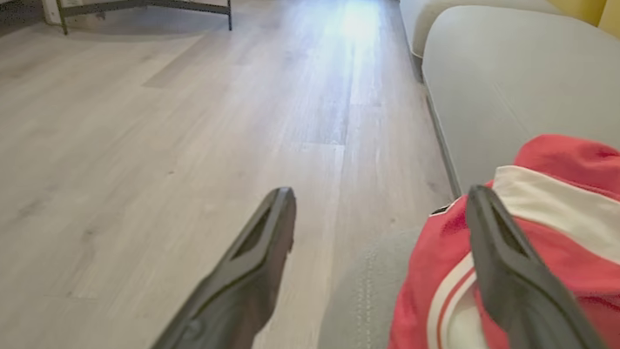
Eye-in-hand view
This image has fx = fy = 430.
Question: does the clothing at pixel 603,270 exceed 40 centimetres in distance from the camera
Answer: no

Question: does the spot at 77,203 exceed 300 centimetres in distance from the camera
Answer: no

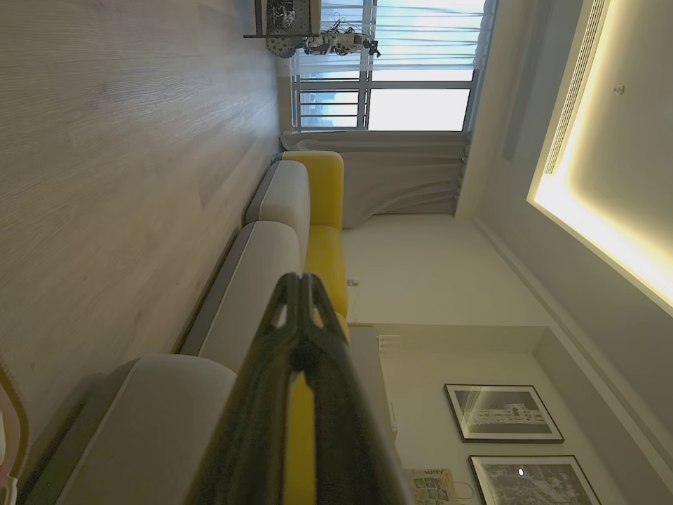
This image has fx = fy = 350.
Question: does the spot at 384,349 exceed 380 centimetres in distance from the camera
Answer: no

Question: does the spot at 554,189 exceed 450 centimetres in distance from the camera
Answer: no

